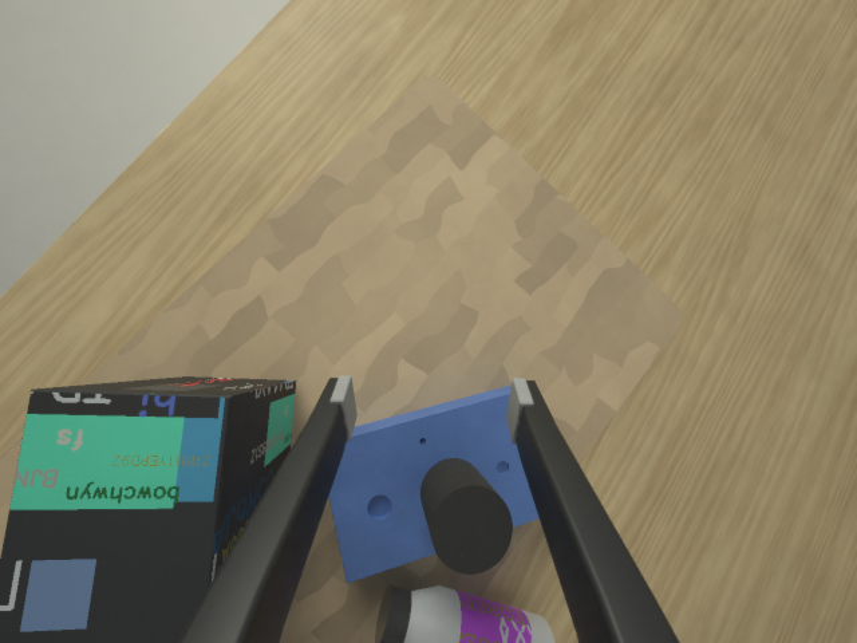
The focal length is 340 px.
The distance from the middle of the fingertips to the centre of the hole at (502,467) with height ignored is 0.08 metres.
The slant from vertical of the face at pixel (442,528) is 90 degrees.
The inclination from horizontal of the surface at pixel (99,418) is 0 degrees.
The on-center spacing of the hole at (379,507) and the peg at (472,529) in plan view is 0.05 metres.
